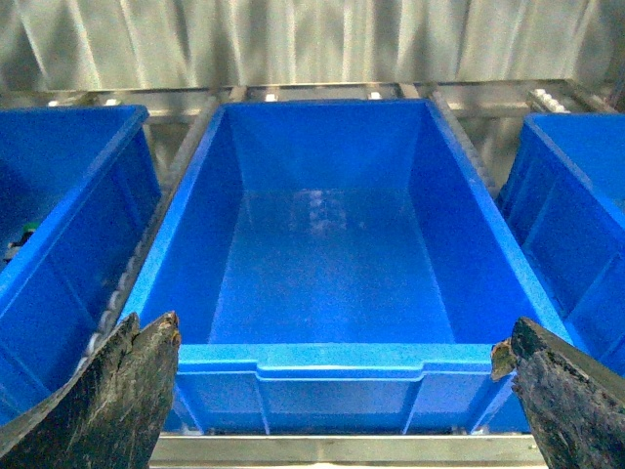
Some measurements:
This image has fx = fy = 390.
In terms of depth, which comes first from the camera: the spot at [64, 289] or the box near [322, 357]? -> the box near [322, 357]
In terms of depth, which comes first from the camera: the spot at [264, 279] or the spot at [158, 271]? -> the spot at [158, 271]
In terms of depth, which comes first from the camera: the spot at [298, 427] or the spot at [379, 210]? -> the spot at [298, 427]
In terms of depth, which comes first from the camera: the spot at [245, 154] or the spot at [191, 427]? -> the spot at [191, 427]
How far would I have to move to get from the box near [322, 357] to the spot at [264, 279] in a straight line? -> 0.308 m
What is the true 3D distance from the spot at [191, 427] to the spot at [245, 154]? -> 0.486 m
